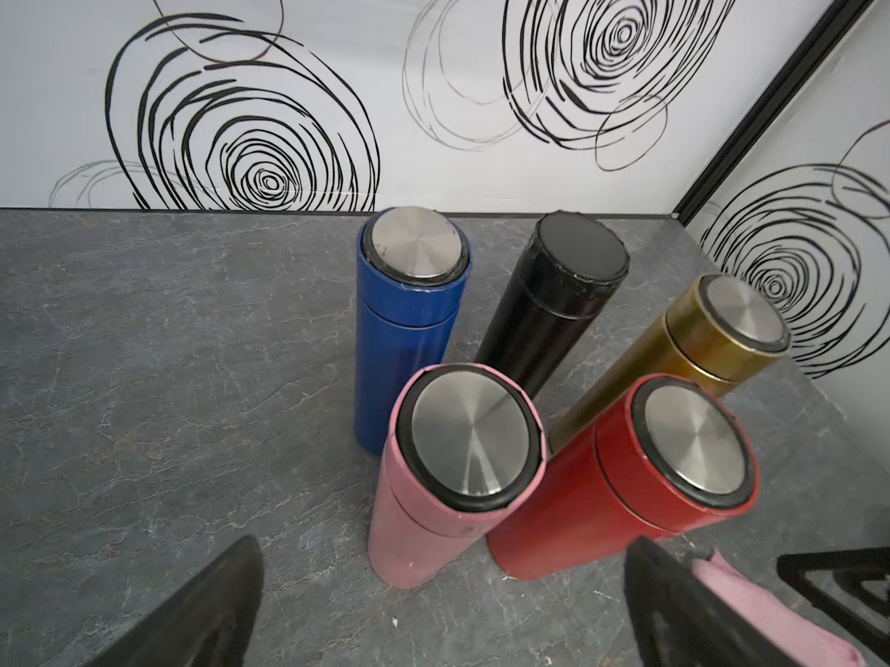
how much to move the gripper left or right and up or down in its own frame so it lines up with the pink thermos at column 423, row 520 Shift 0.9 centimetres to the left and 3.9 centimetres down.
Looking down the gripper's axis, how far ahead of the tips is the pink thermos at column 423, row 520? Something like 3.9 centimetres.
